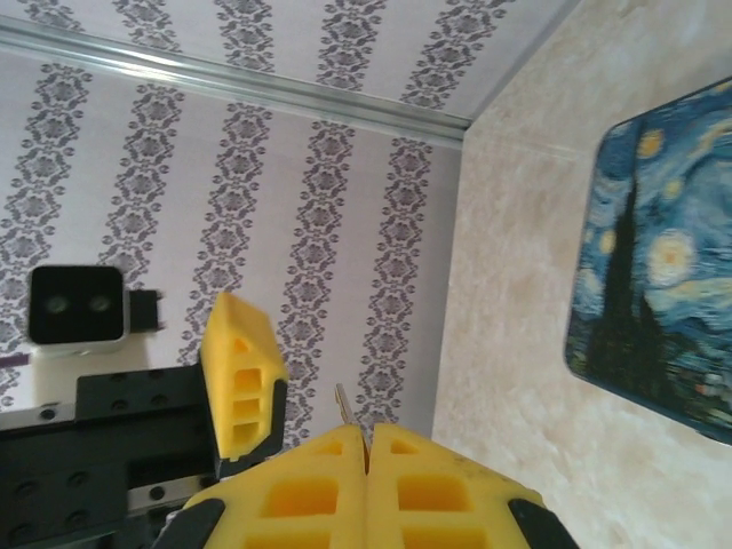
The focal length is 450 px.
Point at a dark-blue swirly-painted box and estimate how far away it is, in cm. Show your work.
Location: (649, 332)
Opposite edges: (648, 112), (648, 406)
Apparent span = 406 - 112 = 294 px
Actual span ≈ 12.9 cm
Depth = focal length * actual span / apparent span = 450 * 12.9 / 294 = 19.7 cm
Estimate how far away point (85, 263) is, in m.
0.643
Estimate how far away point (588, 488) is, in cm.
31.0
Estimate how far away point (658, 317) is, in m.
0.180
